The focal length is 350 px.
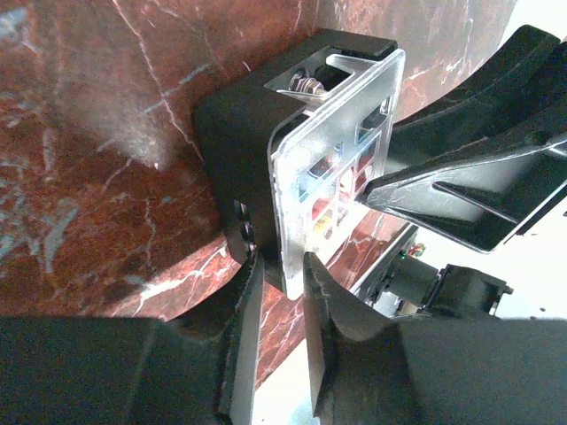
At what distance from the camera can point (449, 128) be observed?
0.591 feet

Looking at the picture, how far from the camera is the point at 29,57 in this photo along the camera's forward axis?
2.84 inches

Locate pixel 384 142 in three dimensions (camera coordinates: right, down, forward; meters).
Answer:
(0.047, -0.034, 0.165)

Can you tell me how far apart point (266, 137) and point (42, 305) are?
3.14 inches

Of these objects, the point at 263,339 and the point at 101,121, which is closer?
the point at 101,121

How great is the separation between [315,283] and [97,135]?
0.243ft

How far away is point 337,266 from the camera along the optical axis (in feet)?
1.049

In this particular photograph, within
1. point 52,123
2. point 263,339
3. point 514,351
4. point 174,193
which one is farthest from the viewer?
point 263,339

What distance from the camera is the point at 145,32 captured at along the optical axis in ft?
0.293

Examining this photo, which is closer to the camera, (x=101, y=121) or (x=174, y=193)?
(x=101, y=121)

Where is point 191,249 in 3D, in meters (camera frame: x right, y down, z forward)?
(-0.038, 0.014, 0.141)

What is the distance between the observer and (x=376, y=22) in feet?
0.614

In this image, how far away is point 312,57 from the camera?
0.424 ft

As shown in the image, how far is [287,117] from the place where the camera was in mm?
100

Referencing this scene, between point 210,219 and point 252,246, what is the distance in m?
0.021

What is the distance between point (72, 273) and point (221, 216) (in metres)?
0.059

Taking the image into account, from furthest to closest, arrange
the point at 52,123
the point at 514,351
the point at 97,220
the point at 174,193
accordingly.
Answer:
the point at 174,193 > the point at 97,220 > the point at 52,123 > the point at 514,351

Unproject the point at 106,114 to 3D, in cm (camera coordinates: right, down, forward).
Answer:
(-4.7, -2.6, 9.0)

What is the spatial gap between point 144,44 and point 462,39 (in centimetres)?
36.0

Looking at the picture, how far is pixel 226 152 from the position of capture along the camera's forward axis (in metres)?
0.110

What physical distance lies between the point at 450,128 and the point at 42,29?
0.175 m

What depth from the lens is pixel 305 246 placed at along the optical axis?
0.463 feet

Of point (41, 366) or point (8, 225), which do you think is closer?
point (41, 366)
